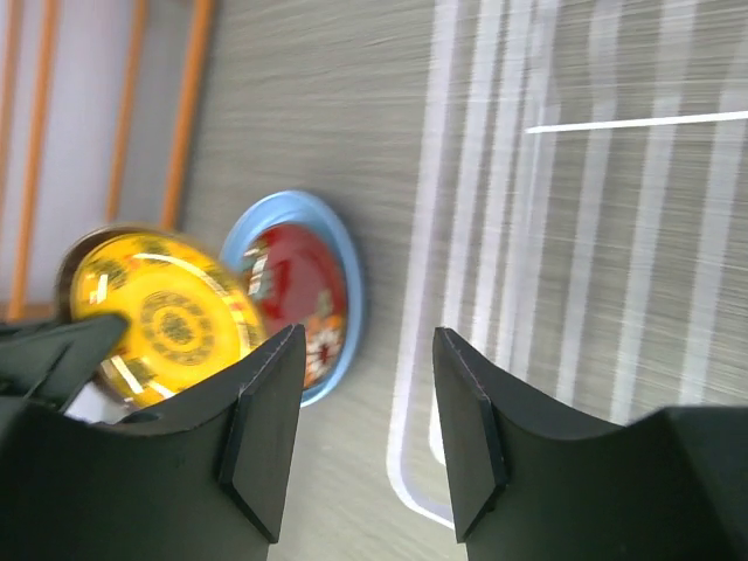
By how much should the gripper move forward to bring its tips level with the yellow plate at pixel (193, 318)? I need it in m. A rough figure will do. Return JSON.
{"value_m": 0.08}
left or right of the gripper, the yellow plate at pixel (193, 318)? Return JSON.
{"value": "left"}
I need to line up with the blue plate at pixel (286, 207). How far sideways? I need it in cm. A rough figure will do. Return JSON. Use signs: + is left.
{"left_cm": 8}
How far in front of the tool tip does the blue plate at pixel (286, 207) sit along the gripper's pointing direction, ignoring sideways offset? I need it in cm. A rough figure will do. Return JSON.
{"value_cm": 25}
